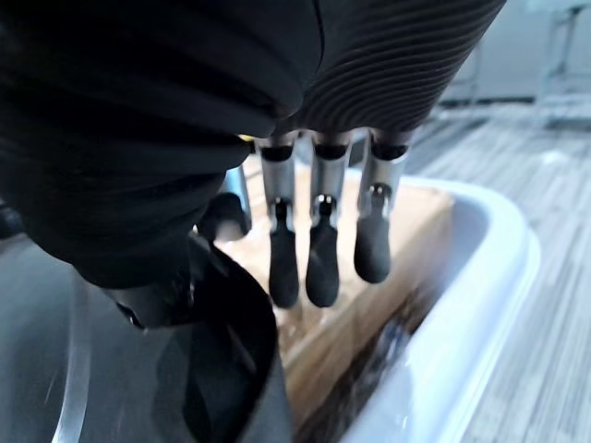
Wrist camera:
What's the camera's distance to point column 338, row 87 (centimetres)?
Its depth is about 7.3 centimetres.
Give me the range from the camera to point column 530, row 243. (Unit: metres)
0.173 metres.
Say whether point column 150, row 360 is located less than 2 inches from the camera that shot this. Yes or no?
no
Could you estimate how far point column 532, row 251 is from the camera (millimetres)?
The camera is 171 millimetres from point column 532, row 251.
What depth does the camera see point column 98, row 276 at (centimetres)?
6.6 centimetres from the camera.
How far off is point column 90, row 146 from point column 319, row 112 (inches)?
It's about 2.4 inches.
